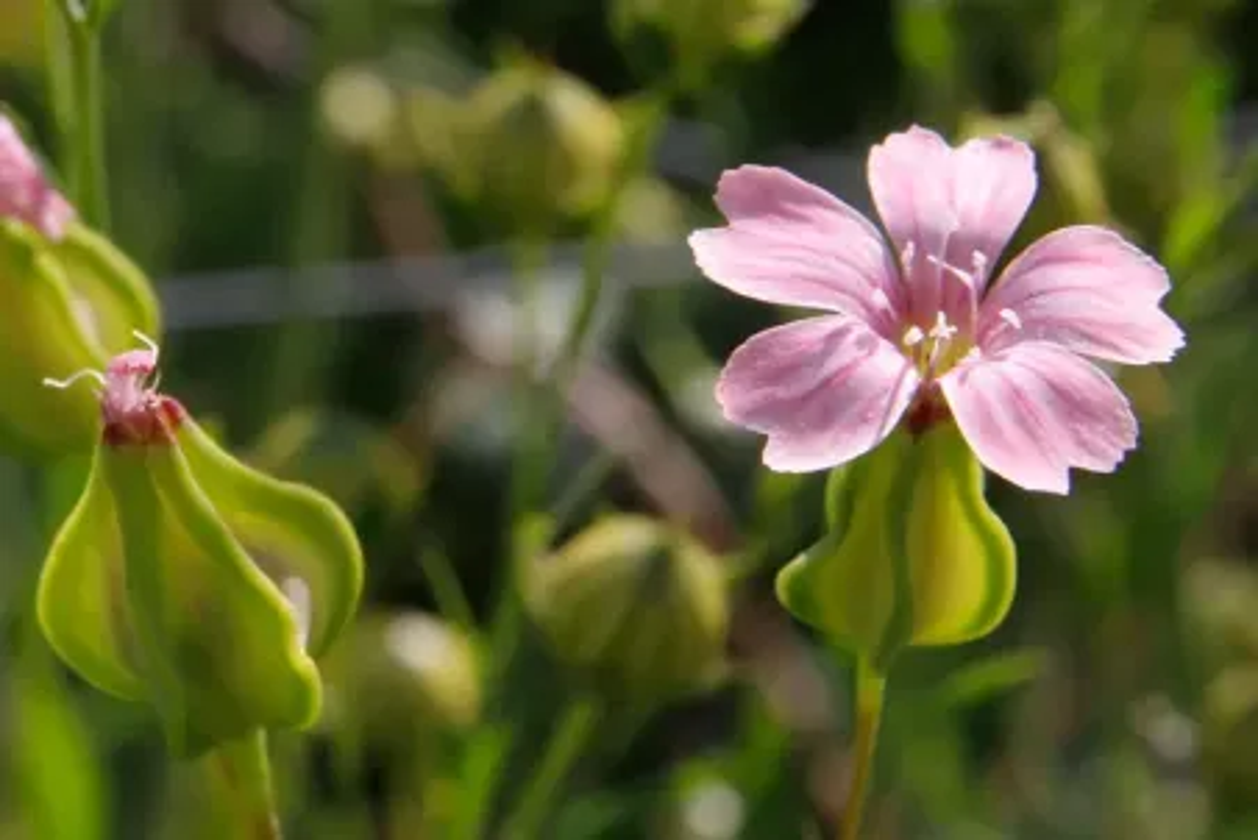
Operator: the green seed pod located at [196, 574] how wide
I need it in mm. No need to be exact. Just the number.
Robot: 10
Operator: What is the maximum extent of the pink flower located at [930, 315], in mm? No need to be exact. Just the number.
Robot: 16
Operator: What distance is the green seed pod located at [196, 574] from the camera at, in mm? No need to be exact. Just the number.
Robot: 121
